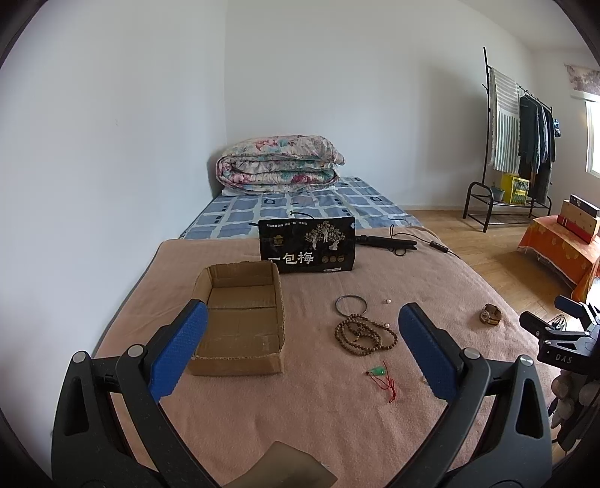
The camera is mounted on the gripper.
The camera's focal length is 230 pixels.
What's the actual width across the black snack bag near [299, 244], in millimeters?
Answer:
around 134 millimeters
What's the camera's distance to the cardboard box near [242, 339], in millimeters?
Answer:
around 382 millimeters
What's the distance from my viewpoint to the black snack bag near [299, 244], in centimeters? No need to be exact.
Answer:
around 56 centimeters
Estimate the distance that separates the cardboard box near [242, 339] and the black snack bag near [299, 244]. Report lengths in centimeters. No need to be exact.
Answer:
around 27 centimeters
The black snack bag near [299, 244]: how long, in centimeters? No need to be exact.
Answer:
around 23 centimeters
